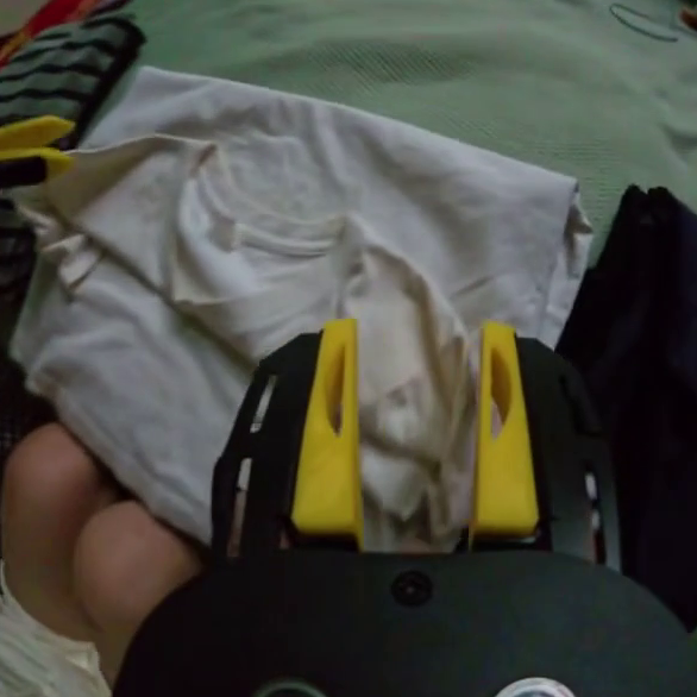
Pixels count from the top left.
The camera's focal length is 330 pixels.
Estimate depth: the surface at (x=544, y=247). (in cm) Roughly 25.2 cm from the viewpoint.
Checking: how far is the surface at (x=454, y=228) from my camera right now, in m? About 0.283 m from the camera.
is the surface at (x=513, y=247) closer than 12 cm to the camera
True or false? false
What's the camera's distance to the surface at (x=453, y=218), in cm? Depth: 28.4 cm.
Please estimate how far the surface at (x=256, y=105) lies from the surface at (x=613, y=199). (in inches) Estimated: 17.6 in.
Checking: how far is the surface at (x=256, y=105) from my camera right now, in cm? Depth: 35.4 cm.
